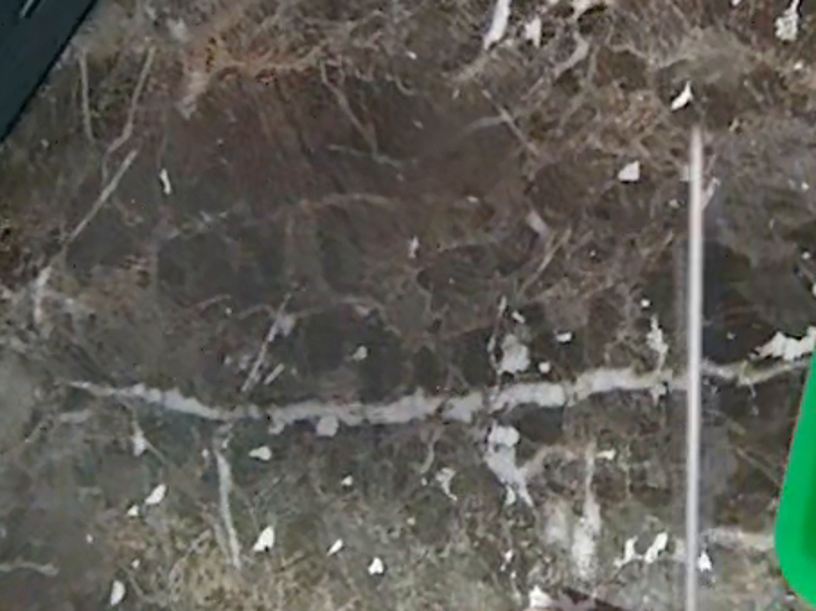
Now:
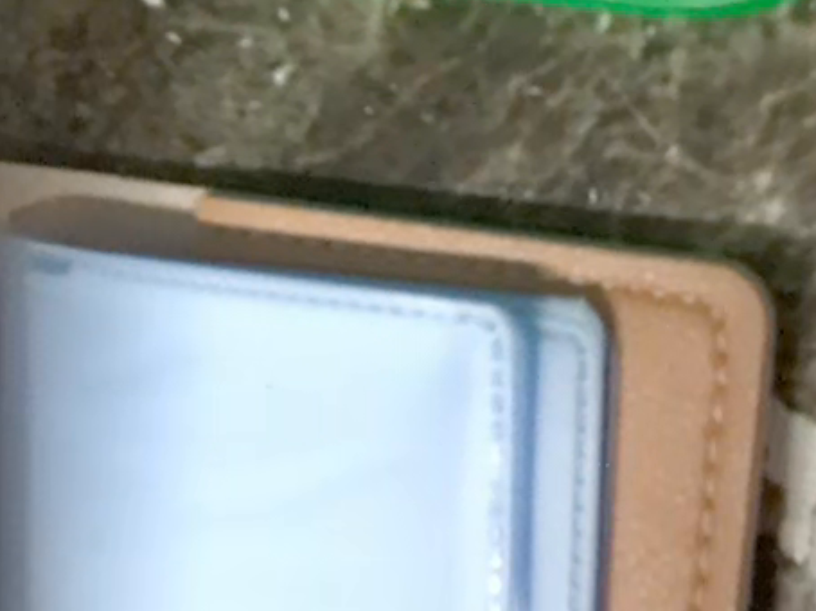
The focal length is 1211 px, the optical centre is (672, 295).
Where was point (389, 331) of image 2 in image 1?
out of view
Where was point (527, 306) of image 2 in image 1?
out of view
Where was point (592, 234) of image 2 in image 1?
out of view
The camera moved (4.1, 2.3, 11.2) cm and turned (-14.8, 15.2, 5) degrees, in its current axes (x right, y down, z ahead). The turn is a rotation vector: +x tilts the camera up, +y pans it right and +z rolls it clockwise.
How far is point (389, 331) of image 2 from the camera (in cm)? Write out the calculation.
Match in image 1: out of view, so can't triangulate
Estimated depth: about 10.5 cm
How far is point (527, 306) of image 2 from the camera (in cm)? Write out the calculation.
Match in image 1: out of view, so can't triangulate
Estimated depth: about 10.2 cm
